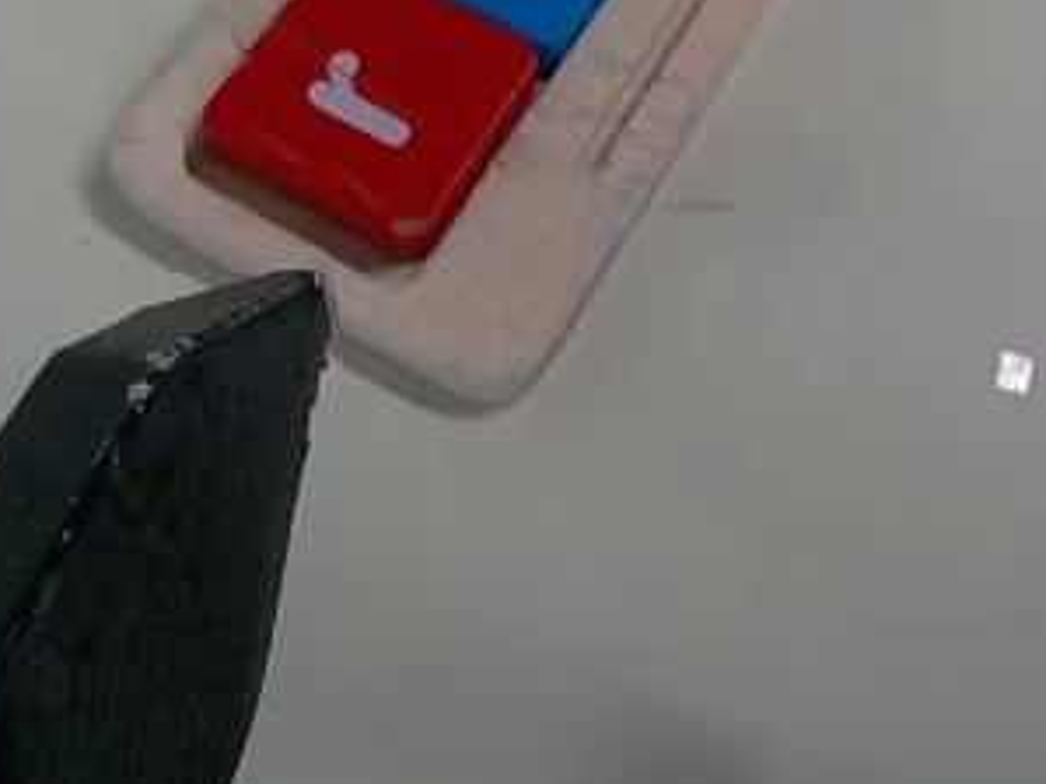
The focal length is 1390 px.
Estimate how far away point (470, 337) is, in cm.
16.5
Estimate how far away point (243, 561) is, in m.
0.084
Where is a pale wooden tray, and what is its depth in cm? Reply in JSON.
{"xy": [474, 320], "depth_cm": 16.6}
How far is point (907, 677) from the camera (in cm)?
15.6
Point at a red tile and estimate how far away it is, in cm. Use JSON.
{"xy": [379, 96], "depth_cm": 17.0}
